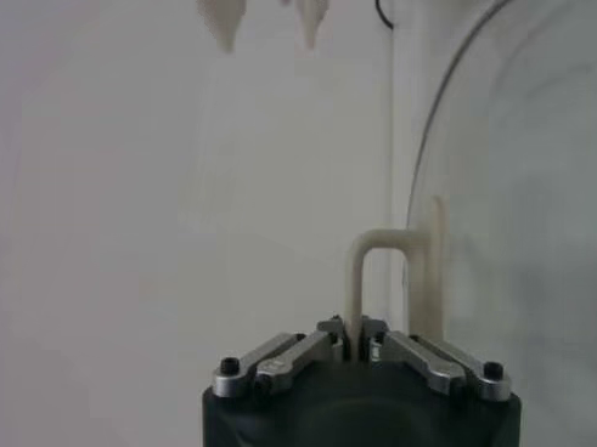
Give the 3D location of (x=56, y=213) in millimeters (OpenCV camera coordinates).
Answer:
(-337, -14, 590)

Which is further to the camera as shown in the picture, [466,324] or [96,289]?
[96,289]

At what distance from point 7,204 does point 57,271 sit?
0.116 metres

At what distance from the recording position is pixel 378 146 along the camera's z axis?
1.882 ft

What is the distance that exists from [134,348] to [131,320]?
0.039 metres

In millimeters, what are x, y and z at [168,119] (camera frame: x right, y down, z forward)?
(-183, -148, 587)

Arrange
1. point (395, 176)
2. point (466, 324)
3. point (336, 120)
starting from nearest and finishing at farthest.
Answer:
point (466, 324), point (395, 176), point (336, 120)

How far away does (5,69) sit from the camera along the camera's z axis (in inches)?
23.51

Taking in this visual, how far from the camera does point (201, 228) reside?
22.90 inches

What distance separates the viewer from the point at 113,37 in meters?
0.594

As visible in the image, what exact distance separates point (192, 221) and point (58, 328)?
0.237 meters

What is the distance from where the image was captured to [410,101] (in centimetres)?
47.0

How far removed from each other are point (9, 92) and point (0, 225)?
186mm

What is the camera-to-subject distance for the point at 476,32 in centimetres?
29.2

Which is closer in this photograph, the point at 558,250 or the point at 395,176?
the point at 558,250

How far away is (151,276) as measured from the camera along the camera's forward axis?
583mm

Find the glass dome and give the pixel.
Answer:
[576, 243]

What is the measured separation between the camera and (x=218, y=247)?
58.0cm
